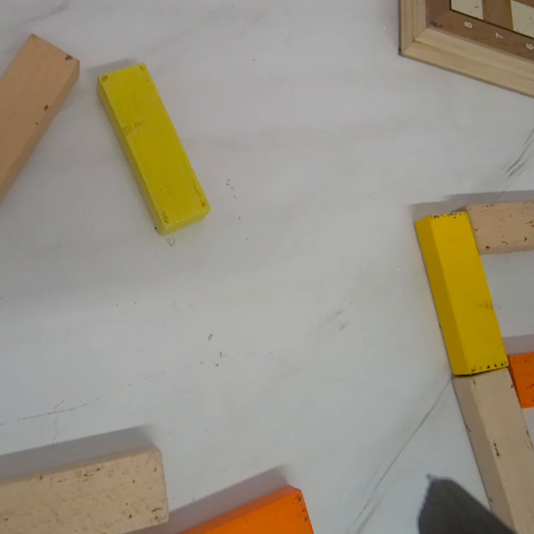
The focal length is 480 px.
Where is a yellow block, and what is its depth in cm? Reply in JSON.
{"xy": [172, 194], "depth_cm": 25.1}
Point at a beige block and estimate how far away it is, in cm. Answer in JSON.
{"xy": [50, 512], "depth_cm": 20.1}
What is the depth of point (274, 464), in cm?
24.3
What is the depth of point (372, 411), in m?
0.264
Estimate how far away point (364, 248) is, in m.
0.289
